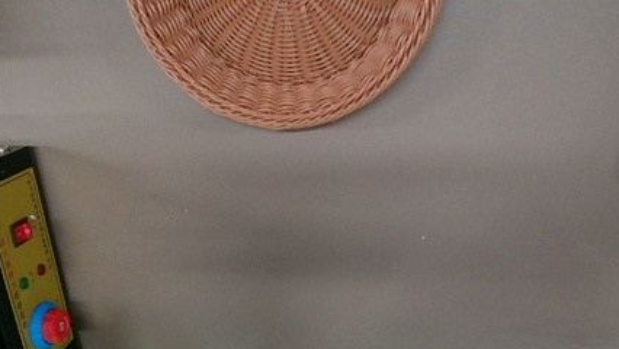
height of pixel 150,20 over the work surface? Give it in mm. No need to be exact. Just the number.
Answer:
51
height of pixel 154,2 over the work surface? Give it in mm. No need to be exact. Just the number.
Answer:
40
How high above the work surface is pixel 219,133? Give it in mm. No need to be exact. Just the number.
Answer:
0
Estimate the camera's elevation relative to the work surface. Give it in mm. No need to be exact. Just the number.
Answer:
604
